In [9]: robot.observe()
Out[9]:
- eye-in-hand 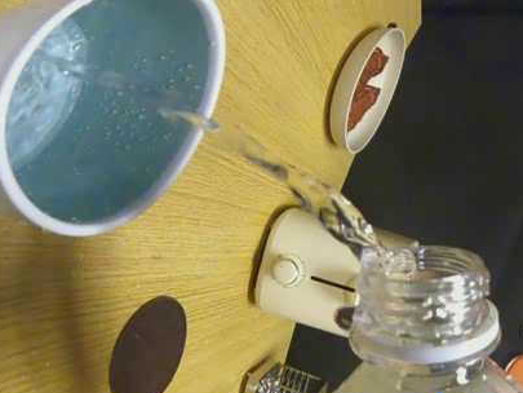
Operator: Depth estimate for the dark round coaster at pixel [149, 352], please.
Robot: Around 12.1 inches.
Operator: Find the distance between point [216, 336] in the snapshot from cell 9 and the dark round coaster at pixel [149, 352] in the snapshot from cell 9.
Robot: Estimated: 4.8 inches.
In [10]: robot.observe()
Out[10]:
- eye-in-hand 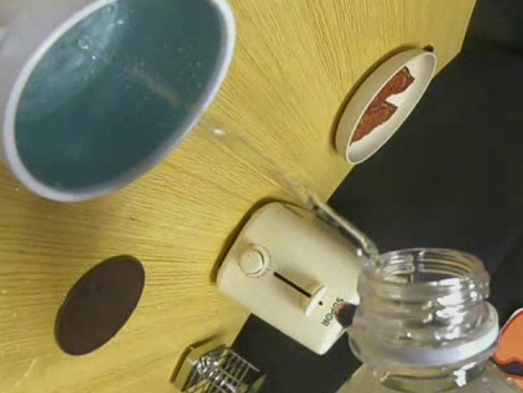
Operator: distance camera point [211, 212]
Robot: Depth: 16.5 inches.
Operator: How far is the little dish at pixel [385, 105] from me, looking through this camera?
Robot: Estimated at 22.2 inches.
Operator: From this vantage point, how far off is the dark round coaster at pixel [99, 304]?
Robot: Maybe 12.9 inches.
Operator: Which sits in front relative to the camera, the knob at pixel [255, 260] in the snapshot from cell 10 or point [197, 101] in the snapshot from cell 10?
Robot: Point [197, 101] in the snapshot from cell 10 is nearer the lens.
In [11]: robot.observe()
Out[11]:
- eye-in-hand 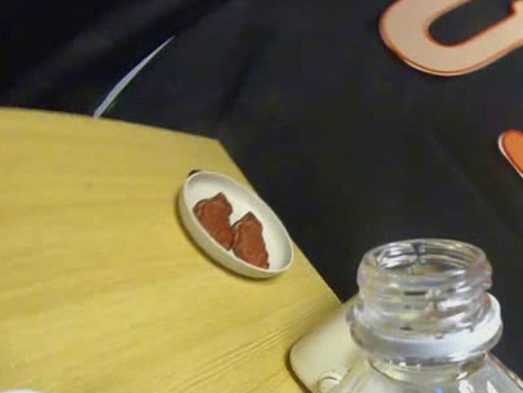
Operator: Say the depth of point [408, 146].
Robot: Approximately 28.5 inches.
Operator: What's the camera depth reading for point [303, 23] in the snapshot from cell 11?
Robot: Close to 36.0 inches.
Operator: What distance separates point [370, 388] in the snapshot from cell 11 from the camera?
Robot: It's 3.2 inches away.
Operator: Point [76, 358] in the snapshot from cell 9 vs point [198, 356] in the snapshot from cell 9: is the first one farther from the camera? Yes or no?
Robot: No.
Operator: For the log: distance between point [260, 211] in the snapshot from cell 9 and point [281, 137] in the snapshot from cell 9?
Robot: Looks like 3.5 inches.
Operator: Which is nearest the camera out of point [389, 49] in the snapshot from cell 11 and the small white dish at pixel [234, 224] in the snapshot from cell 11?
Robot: The small white dish at pixel [234, 224] in the snapshot from cell 11 is closest.
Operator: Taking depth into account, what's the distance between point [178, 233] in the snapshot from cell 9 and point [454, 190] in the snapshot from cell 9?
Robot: That's roughly 21.3 inches.
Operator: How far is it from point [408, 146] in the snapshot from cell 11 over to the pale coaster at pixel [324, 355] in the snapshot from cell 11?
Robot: My estimate is 18.3 inches.
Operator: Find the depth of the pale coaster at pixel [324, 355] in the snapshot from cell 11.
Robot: Somewhere near 16.6 inches.
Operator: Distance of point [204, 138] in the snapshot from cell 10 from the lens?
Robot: 13.5 inches, roughly.
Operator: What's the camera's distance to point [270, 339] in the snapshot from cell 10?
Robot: Roughly 28.0 inches.
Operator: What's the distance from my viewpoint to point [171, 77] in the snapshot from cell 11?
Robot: The depth is 42.9 inches.
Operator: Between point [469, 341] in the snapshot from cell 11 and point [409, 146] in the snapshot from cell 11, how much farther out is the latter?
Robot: About 25.7 inches further away.
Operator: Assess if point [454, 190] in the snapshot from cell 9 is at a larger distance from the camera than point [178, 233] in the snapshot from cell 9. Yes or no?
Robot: Yes.
